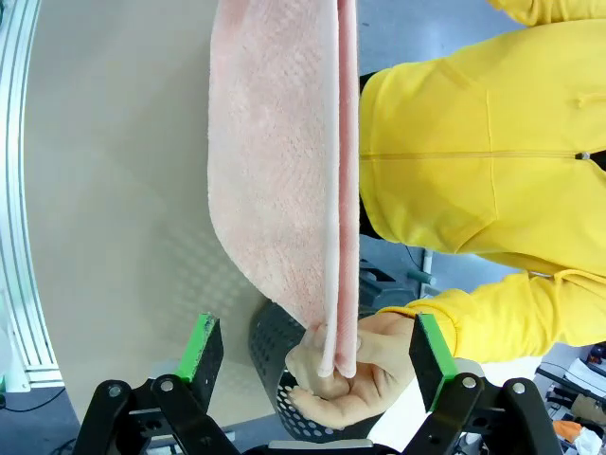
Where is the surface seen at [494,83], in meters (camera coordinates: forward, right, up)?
(0.407, 0.274, 0.215)

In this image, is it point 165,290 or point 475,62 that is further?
point 165,290

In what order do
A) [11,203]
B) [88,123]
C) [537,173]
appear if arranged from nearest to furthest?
1. [537,173]
2. [88,123]
3. [11,203]

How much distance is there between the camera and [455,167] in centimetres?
48.4

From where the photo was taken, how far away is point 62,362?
456 mm

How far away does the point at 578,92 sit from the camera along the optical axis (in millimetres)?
314

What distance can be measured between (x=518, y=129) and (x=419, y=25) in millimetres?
1814

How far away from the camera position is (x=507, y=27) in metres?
2.163

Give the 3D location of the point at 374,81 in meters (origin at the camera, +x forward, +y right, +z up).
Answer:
(0.661, 0.147, 0.320)

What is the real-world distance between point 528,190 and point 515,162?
1.68 inches

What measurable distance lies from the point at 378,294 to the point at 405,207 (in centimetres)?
82.3

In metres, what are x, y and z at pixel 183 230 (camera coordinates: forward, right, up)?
(0.526, -0.193, 0.005)

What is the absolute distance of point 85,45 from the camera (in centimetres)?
39.7

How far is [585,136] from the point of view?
0.319 meters

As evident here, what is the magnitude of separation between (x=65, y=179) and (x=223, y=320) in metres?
0.357

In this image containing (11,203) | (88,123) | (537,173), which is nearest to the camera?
(537,173)

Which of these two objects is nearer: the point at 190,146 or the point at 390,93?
the point at 190,146

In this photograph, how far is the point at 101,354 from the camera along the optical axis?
1.603 feet

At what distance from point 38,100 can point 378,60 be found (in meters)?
1.668

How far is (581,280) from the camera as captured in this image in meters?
0.377

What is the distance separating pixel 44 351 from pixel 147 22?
67.3 cm

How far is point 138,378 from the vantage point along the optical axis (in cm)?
52.5

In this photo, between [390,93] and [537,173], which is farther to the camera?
[390,93]
